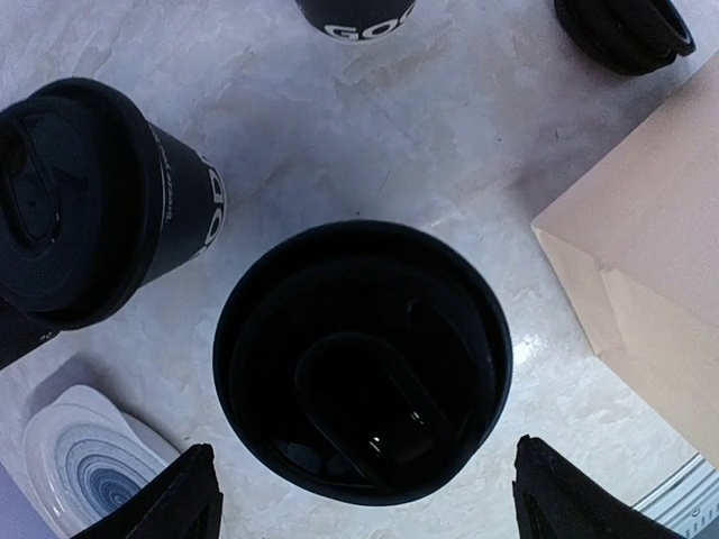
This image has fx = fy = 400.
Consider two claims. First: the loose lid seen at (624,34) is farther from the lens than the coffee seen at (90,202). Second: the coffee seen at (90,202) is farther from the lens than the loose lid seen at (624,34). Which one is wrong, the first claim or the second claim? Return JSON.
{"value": "the second claim"}

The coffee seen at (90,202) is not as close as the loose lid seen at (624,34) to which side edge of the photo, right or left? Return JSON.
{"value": "right"}

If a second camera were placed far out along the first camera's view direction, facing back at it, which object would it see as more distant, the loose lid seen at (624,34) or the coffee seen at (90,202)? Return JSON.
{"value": "the coffee"}

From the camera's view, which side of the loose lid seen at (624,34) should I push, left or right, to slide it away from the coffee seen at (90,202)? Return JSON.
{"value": "left"}

